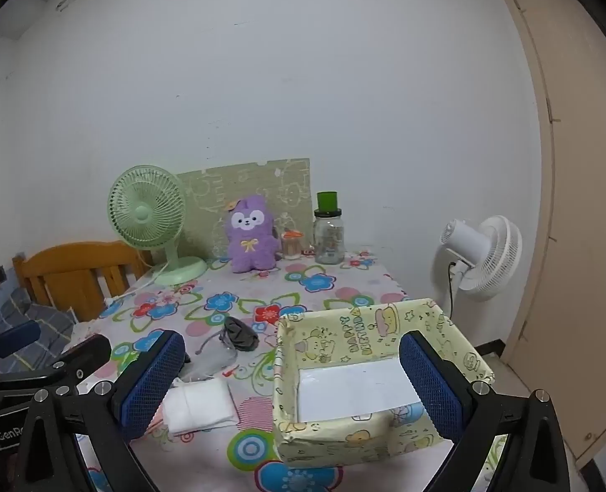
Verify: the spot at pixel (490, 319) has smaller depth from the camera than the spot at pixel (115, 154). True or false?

false

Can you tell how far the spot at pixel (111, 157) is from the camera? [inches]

26.2

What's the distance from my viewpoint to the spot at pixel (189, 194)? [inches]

29.1

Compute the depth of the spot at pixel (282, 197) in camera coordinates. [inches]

30.2

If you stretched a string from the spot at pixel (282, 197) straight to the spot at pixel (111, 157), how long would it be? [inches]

24.6

